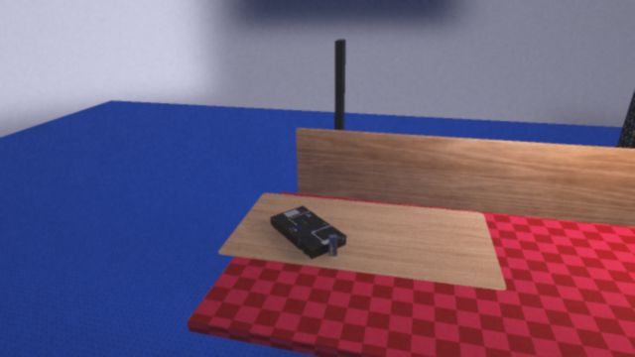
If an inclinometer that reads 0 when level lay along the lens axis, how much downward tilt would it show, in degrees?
around 24 deg
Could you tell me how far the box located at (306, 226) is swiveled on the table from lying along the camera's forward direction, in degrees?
around 35 deg
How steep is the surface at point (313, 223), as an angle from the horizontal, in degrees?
around 0 deg
